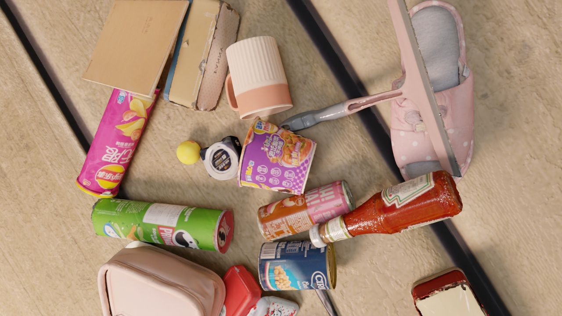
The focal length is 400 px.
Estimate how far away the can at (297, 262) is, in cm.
62.5
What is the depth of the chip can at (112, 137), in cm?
68.6
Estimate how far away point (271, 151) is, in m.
0.553
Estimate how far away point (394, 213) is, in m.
0.514
